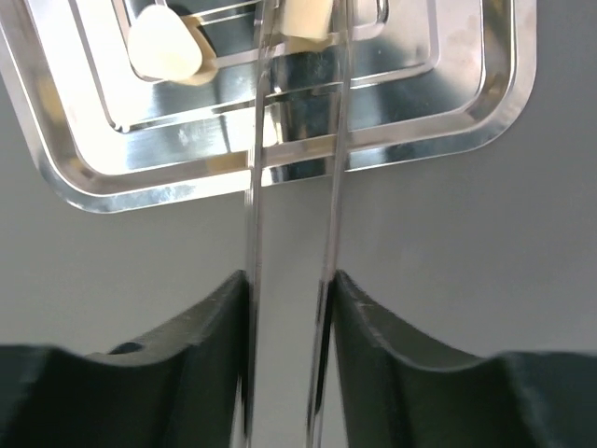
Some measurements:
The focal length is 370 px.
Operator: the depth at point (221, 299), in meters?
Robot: 0.107 m
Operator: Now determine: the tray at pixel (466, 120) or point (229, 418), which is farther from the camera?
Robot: The tray at pixel (466, 120)
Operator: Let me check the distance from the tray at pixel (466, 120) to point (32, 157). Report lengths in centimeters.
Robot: 23.1 cm
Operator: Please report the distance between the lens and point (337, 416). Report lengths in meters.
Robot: 0.246 m
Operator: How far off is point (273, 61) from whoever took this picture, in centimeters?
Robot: 18.4 cm
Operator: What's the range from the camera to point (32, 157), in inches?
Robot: 7.7 in
